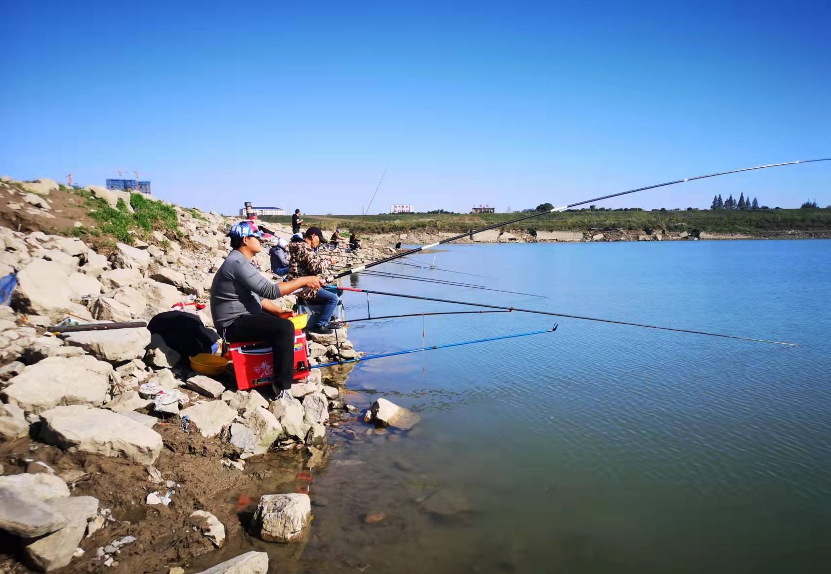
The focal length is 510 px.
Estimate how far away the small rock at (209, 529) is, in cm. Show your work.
Opposite edges: (192, 511), (223, 544)
True span ≈ 35.2 cm
Span in pixels = √((223 - 192)² + (544 - 511)²) = 45 px
Depth = focal length × true span / span in pixels = 510 × 35.2 / 45 = 398.9 cm
